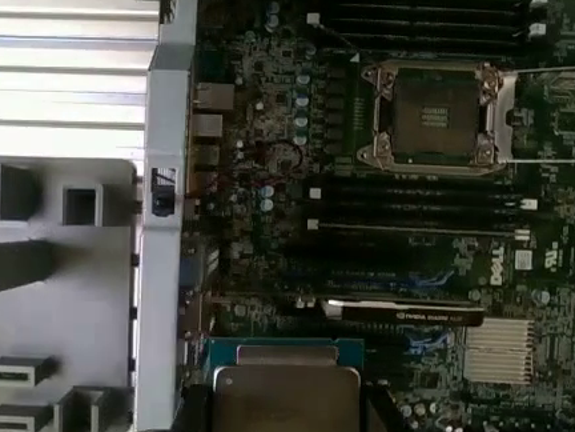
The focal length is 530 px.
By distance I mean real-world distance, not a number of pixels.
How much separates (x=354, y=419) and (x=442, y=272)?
0.238 meters

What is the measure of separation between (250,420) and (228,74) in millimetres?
267

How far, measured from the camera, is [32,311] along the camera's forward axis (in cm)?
37.2

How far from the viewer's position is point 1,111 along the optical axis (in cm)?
37.9

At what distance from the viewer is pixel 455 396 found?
1.221 feet

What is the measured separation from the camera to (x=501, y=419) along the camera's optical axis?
37.4 cm

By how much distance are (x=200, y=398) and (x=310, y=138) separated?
0.252 metres

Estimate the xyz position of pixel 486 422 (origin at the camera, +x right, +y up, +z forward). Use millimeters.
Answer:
(140, -145, 373)

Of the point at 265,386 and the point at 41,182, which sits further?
the point at 41,182

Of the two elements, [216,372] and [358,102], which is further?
[358,102]

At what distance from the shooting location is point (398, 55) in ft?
1.223

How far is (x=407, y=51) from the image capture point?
373 mm

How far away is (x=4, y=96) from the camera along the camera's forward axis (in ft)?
1.245

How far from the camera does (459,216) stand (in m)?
0.374

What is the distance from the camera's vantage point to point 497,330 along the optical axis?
37.0 cm

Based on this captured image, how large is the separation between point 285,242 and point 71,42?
0.709 ft

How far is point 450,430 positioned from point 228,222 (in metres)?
0.213

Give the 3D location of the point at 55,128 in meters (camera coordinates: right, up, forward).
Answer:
(-0.172, 0.065, 0.381)

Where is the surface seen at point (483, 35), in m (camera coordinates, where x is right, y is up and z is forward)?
(0.133, 0.123, 0.376)

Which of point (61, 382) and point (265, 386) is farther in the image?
point (61, 382)

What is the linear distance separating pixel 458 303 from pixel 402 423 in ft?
0.616
